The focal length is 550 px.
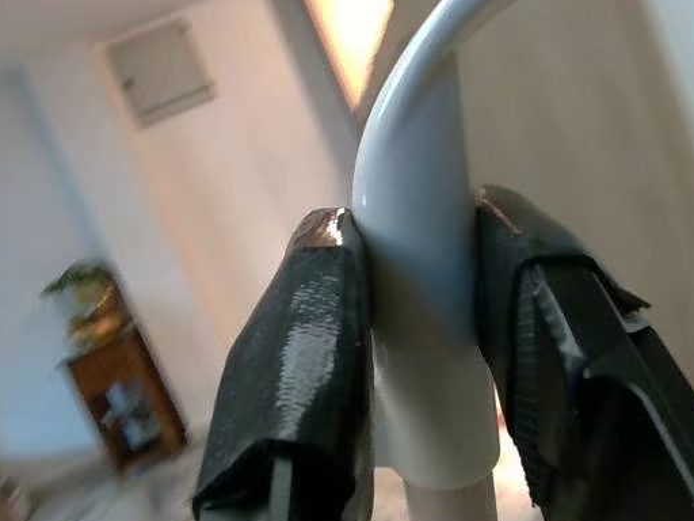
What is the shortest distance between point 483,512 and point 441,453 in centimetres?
1.6

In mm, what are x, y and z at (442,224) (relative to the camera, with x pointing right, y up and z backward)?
(14, 5, -81)

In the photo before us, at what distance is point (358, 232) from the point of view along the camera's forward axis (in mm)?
84

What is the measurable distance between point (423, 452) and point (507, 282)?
0.040 metres

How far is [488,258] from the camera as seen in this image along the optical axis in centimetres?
8.2

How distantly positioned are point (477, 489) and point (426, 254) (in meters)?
0.048

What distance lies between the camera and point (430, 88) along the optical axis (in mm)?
73

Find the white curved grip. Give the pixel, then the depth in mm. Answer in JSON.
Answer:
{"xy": [435, 183], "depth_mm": 79}

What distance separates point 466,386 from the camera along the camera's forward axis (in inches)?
3.58

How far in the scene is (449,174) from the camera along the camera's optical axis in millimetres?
79

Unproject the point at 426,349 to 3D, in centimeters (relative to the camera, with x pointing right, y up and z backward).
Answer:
(1.3, -1.4, -8.9)

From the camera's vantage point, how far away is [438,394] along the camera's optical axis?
0.092 meters

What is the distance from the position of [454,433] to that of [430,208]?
4.1 cm

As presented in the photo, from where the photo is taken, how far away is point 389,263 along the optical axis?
8.4 cm

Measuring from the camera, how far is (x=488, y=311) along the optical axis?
81 mm
